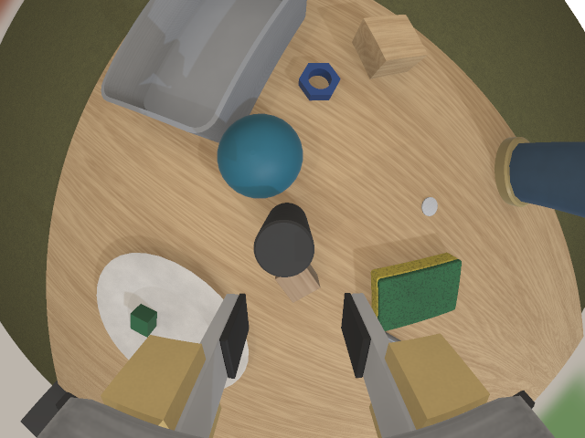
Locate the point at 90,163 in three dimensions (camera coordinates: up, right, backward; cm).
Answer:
(6.7, -24.6, -20.9)

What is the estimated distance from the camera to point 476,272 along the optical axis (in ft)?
0.772

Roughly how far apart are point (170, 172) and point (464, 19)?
1800mm

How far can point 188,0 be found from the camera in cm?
15.3

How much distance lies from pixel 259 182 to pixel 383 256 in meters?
0.152

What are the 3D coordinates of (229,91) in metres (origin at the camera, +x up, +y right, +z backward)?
(0.084, -0.041, -0.136)

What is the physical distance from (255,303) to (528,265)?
0.415m

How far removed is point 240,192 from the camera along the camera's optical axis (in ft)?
0.555

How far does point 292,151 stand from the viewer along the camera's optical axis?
156 millimetres

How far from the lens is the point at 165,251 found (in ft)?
0.753

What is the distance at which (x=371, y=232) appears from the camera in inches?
8.84

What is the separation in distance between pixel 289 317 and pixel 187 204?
0.524ft

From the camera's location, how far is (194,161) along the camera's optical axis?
0.692ft

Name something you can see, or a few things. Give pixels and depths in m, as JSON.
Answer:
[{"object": "nut", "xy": [322, 72], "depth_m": 0.186}, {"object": "coin", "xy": [429, 206], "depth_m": 0.217}, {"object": "sponge", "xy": [415, 290], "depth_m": 0.206}, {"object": "ball", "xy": [260, 156], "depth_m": 0.146}, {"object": "block", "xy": [300, 284], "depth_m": 0.204}, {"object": "bin", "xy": [200, 60], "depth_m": 0.187}]

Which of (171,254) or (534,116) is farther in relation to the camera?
(534,116)

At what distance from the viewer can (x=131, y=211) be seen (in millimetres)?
221

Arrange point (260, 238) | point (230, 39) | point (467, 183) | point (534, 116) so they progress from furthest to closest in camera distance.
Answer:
point (534, 116) > point (467, 183) > point (230, 39) > point (260, 238)

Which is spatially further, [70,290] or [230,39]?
[70,290]
